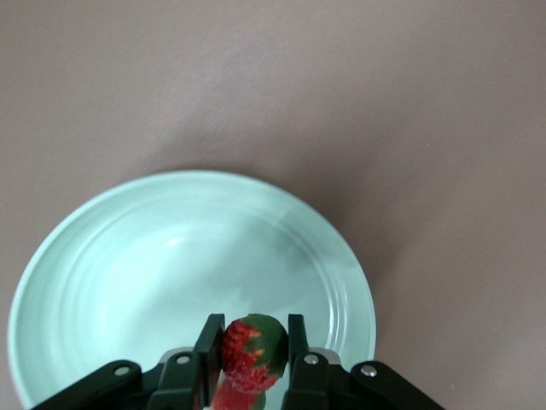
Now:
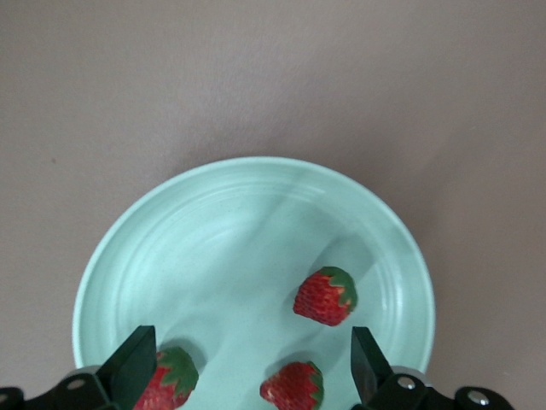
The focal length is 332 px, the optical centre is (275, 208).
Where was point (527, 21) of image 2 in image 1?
[490, 40]
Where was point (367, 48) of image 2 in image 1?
[324, 59]
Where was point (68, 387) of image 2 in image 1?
on the gripper
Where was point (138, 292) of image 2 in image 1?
[84, 296]
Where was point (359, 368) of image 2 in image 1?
on the gripper
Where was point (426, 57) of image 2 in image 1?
[386, 72]
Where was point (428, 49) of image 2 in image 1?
[388, 64]
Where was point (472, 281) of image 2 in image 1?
[422, 297]
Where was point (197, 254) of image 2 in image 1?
[144, 261]
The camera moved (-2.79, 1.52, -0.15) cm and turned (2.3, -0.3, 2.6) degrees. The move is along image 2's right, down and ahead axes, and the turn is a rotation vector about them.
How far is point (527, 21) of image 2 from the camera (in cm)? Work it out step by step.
Same point in image 1: (490, 40)
Lens distortion: small
With the camera's turn undone = (490, 40) rotated by (-2.3, 0.3, -2.6) degrees = (481, 47)
Parallax in x = 481 - 527 = -46 px
Pixels from centre = 481 - 275 = 206 px
Depth = (focal length * move right - pixels from centre * move ahead) / parallax = (332 * (-2.79) - 206 * (-0.15)) / (-46) = (-926.28 - (-30.9)) / (-46) = -895.38 / (-46) = 19.5 cm
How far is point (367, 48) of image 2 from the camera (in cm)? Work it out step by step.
Same point in image 1: (324, 59)
Lens distortion: small
With the camera's turn undone = (324, 59) rotated by (-2.3, 0.3, -2.6) degrees = (319, 73)
Parallax in x = 319 - 367 = -48 px
Pixels from centre = 319 - 275 = 44 px
Depth = (focal length * move right - pixels from centre * move ahead) / parallax = (332 * (-2.79) - 44 * (-0.15)) / (-48) = (-926.28 - (-6.6)) / (-48) = -919.68 / (-48) = 19.2 cm
